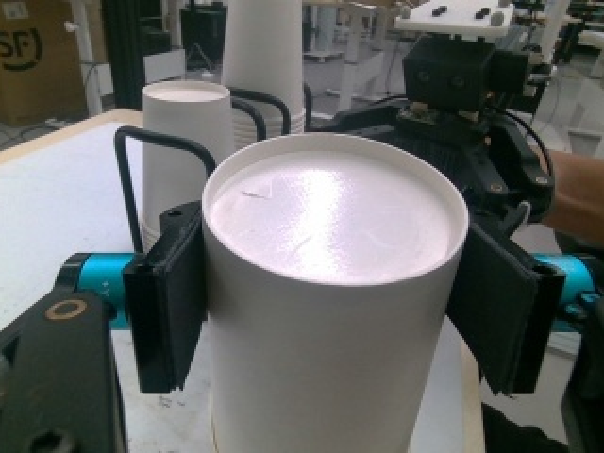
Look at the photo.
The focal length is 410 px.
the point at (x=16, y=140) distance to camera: 2.09 m.
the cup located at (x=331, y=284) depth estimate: 0.07 m.
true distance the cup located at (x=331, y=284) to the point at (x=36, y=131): 2.64 m.
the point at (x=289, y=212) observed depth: 0.09 m.
